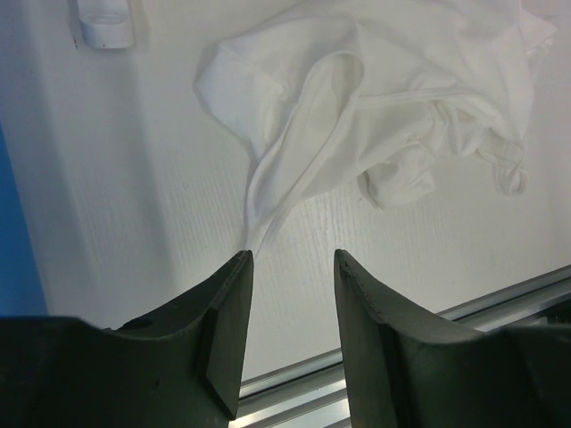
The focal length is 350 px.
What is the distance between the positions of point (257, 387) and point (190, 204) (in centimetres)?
16.3

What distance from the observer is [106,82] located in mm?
236

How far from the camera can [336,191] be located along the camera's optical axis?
293 millimetres

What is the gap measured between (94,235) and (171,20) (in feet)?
0.530

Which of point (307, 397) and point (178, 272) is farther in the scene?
point (307, 397)

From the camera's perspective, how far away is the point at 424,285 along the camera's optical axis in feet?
1.078

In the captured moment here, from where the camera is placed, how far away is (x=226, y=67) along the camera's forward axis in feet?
0.817

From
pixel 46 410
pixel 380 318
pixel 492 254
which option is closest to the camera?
pixel 46 410

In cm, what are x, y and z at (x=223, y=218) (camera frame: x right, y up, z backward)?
(-5.1, -0.3, -26.9)

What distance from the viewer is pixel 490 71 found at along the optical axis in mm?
292

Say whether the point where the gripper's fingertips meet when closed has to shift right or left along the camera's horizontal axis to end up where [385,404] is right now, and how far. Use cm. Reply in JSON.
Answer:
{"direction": "right", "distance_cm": 1.8}

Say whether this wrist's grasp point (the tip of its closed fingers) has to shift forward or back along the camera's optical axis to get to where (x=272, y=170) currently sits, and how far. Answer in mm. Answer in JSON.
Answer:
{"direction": "forward", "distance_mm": 120}

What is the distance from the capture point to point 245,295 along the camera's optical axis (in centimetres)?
12.8

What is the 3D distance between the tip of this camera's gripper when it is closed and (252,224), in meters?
0.130

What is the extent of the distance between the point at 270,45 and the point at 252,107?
0.047m

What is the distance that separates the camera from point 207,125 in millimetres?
258

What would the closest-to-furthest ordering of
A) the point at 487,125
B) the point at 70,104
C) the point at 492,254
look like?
the point at 70,104 < the point at 487,125 < the point at 492,254

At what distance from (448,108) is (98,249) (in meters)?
0.289

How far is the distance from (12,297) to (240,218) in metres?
0.151

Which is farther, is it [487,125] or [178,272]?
[487,125]

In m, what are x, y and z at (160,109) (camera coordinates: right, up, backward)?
(-0.093, 0.075, -0.248)

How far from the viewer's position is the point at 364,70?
0.261 metres

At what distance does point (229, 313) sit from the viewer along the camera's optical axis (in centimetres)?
9.8

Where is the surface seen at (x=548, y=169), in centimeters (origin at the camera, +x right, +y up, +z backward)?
(26.7, 4.6, -35.7)

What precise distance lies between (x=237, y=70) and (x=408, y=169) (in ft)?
0.501

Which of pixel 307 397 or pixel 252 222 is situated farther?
pixel 307 397

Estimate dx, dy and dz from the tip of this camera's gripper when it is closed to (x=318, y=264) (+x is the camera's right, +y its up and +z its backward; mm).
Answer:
(23, -23, -146)
